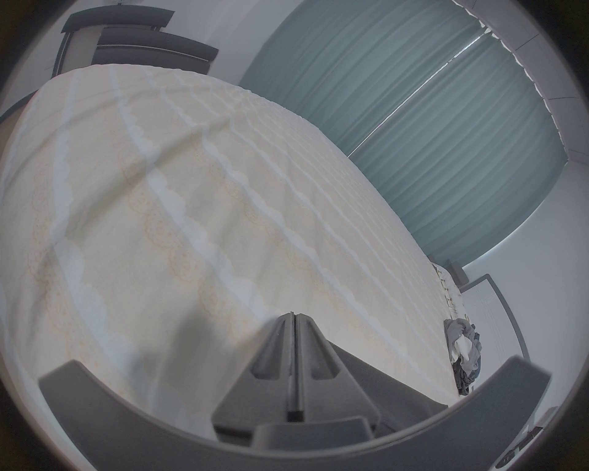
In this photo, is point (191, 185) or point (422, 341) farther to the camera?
point (422, 341)

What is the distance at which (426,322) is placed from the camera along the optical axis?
11.61 inches

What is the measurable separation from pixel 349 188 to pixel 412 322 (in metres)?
0.379

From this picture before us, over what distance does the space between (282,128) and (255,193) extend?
358mm

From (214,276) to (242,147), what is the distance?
0.599 ft

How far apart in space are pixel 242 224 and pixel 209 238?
32 mm

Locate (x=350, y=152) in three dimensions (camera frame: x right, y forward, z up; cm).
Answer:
(53.4, 134.2, 78.7)

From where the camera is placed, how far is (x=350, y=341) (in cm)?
12.8

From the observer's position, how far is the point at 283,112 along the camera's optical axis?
23.66 inches

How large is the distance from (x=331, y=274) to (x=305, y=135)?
561mm

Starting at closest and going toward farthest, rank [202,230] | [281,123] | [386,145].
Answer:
[202,230] < [281,123] < [386,145]

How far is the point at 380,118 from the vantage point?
3.579 ft

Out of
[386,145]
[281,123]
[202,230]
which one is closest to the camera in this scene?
[202,230]

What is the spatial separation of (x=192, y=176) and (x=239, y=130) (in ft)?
0.526

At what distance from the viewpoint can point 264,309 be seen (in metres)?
0.101

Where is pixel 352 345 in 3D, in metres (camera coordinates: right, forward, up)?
(0.055, 0.127, -0.103)

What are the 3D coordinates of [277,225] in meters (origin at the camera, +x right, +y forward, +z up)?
(-0.016, 0.157, 0.011)

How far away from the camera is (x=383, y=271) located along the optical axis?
0.264 metres

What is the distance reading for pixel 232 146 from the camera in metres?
0.186

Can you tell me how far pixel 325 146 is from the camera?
67.9cm

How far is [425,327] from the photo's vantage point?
0.276 m

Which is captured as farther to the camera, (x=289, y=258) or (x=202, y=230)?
(x=289, y=258)

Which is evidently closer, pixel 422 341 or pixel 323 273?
pixel 323 273
